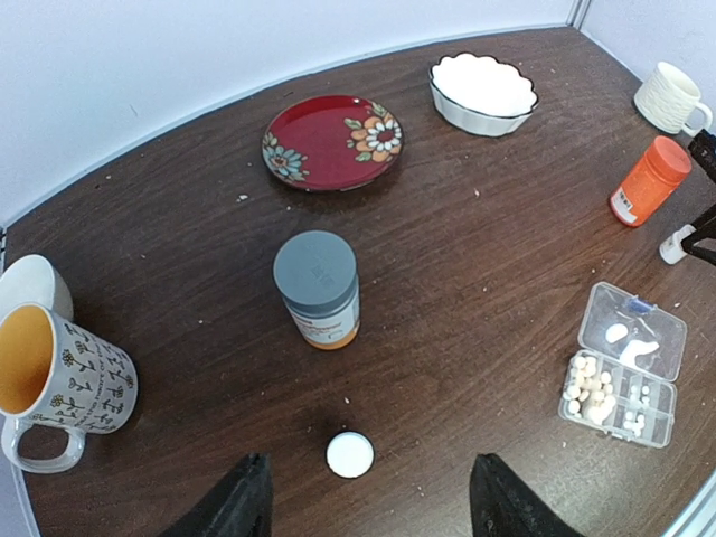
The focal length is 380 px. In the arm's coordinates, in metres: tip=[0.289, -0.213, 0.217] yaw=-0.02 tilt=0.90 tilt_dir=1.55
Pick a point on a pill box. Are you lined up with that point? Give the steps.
Pill box: at (642, 375)
Going straight down, the gripper lands at: (372, 466)
Offset right in the picture ≈ 0.261 m
Offset up in the picture ≈ 0.057 m
Picture right, in the arm's axes = (cos(yaw), sin(yaw)) = (cos(-0.02), sin(-0.02)) = (1.000, -0.020)
Picture up, in the arm's axes = (-sin(yaw), cos(yaw)) = (0.020, 1.000)
Move = offset right * picture right + offset up * picture up = 0.261 * (1.000, -0.020) + 0.057 * (0.020, 1.000) = (0.262, 0.052) m
Goal = tip + move = (0.289, -0.213) + (0.262, 0.052) = (0.551, -0.161) m
Distance to move = sqrt(0.262^2 + 0.052^2) = 0.267 m
Lined up (within 0.02 m)? 0.267 >= 0.02, so no
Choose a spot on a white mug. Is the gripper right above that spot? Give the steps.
White mug: at (68, 380)
Going straight down, the gripper lands at: (372, 466)
Offset right in the picture ≈ -0.211 m
Offset up in the picture ≈ 0.031 m
Picture right, in the arm's axes = (cos(yaw), sin(yaw)) = (cos(-0.02), sin(-0.02)) = (1.000, -0.020)
Picture up, in the arm's axes = (-sin(yaw), cos(yaw)) = (0.020, 1.000)
Move = offset right * picture right + offset up * picture up = -0.211 * (1.000, -0.020) + 0.031 * (0.020, 1.000) = (-0.210, 0.035) m
Goal = tip + move = (0.289, -0.213) + (-0.210, 0.035) = (0.079, -0.178) m
Distance to move = sqrt((-0.210)^2 + 0.035^2) = 0.213 m
Lined up (within 0.02 m)? 0.213 >= 0.02, so no
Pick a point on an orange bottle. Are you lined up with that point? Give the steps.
Orange bottle: at (662, 168)
Going straight down, the gripper lands at: (372, 466)
Offset right in the picture ≈ 0.295 m
Offset up in the picture ≈ 0.241 m
Picture right, in the arm's axes = (cos(yaw), sin(yaw)) = (cos(-0.02), sin(-0.02)) = (1.000, -0.020)
Picture up, in the arm's axes = (-sin(yaw), cos(yaw)) = (0.020, 1.000)
Move = offset right * picture right + offset up * picture up = 0.295 * (1.000, -0.020) + 0.241 * (0.020, 1.000) = (0.300, 0.235) m
Goal = tip + move = (0.289, -0.213) + (0.300, 0.235) = (0.589, 0.022) m
Distance to move = sqrt(0.300^2 + 0.235^2) = 0.381 m
Lined up (within 0.02 m)? 0.381 >= 0.02, so no
